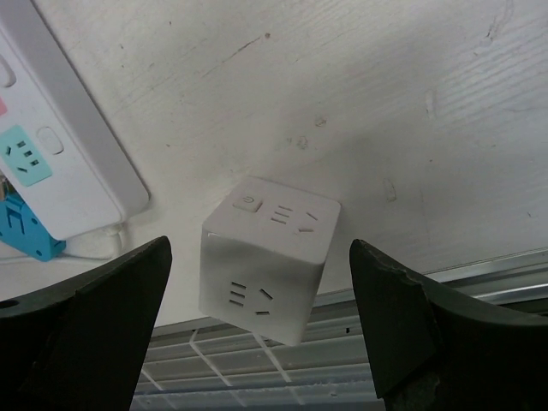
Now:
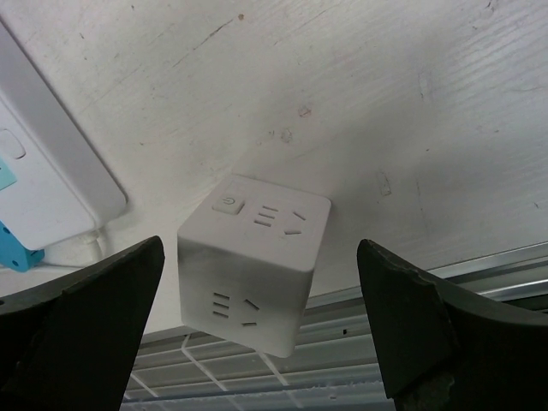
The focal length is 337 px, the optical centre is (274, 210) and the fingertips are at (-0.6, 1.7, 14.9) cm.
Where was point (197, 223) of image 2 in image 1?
[219, 218]
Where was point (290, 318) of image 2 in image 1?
[301, 308]
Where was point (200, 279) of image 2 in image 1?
[220, 269]
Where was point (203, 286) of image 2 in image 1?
[222, 276]
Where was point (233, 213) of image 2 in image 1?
[252, 211]
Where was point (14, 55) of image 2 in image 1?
[60, 61]
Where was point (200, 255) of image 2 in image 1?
[221, 247]
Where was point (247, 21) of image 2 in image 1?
[273, 40]
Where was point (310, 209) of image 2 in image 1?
[321, 210]
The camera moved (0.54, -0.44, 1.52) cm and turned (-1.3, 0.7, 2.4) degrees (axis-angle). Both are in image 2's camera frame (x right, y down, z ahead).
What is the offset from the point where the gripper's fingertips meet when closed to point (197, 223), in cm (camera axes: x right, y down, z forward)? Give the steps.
Match in image 1: (219, 218)
Lens distortion: small
Corrected for the turn = (219, 218) rotated by (1.3, -0.7, -2.4) degrees = (215, 213)
Shift in x = 215 - 197 = 18 px
Pixels from centre = 215 - 274 = -59 px
Depth = (focal length · move right - pixels from centre · move ahead) / shift = (337 · 0.54 - (-59) · 1.52) / 18 = (181.98 - (-89.68)) / 18 = 271.66 / 18 = 15.1 cm
Right of the camera = (x - centre x) · depth / focal length = (197 - 274) · 15.1 / 337 = -3.5 cm
Down from the camera = (y - centre y) · depth / focal length = (223 - 210) · 15.1 / 337 = 0.6 cm
Offset = (right, down, depth) - fingertips = (-3.5, 0.6, 15.1) - (-0.6, 1.7, 14.9) = (-2.9, -1.1, 0.2) cm
Is that point where the fingertips would close? maybe
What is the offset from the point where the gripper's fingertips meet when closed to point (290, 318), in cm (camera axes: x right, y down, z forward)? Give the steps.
Match in image 1: (301, 308)
Lens distortion: small
Corrected for the turn = (301, 308) rotated by (1.3, -0.7, -2.4) degrees = (301, 299)
Shift in y = 299 - 318 = -19 px
Pixels from centre = 299 - 210 = 89 px
Depth = (focal length · move down - pixels from centre · move ahead) / shift = (337 · (-0.44) - 89 · 1.52) / (-19) = (-148.28 - 135.28) / (-19) = -283.56 / (-19) = 14.9 cm
Right of the camera = (x - centre x) · depth / focal length = (290 - 274) · 14.9 / 337 = 0.7 cm
Down from the camera = (y - centre y) · depth / focal length = (318 - 210) · 14.9 / 337 = 4.8 cm
Offset = (right, down, depth) - fingertips = (0.7, 4.8, 14.9) - (-0.6, 1.7, 14.9) = (1.3, 3.1, 0.0) cm
Is that point where the fingertips would close? no
